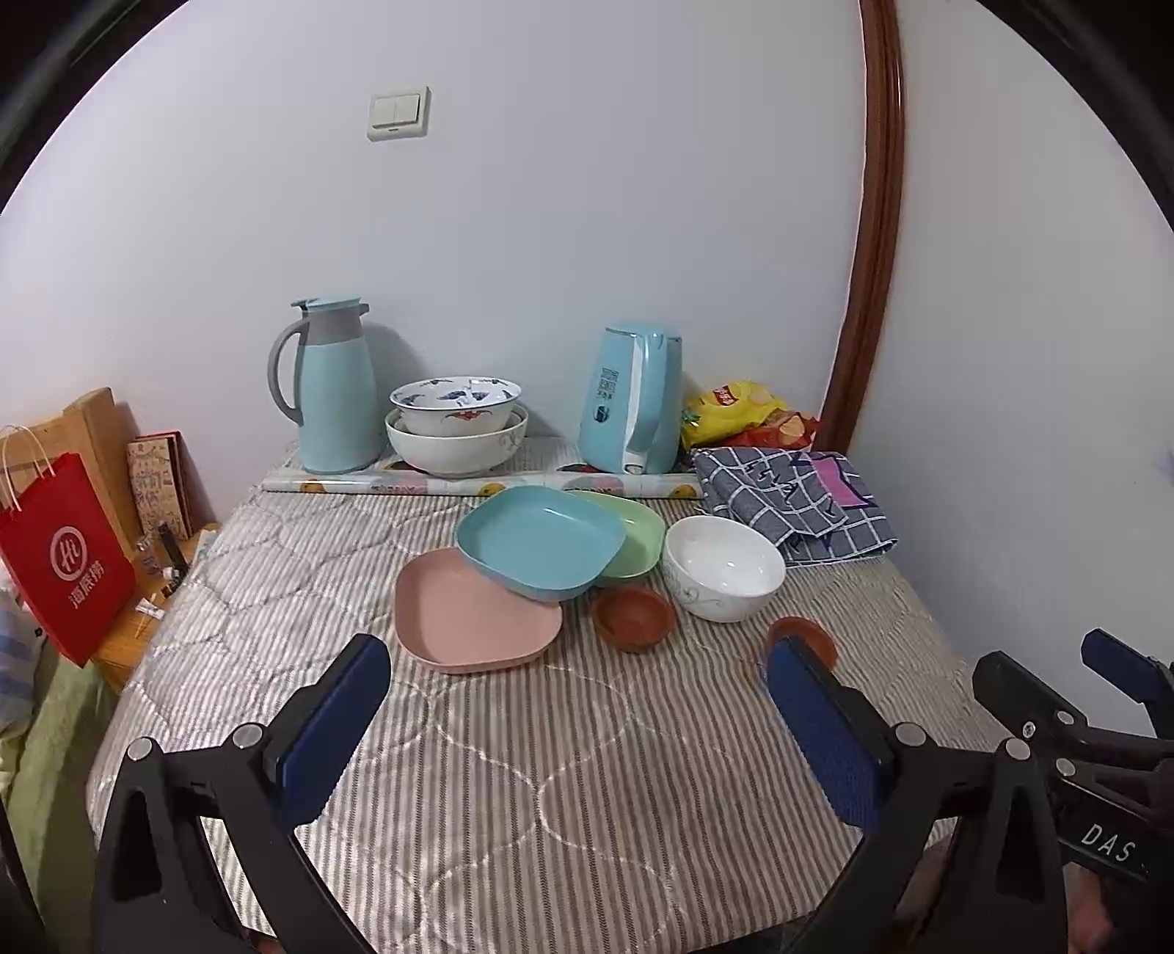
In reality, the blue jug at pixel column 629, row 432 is 131 mm wide.
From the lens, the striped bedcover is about 263 mm away.
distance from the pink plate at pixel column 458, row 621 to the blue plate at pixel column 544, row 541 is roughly 113 mm
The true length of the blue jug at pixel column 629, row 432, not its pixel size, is 198 mm.
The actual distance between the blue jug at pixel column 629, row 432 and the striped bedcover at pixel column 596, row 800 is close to 437 mm.
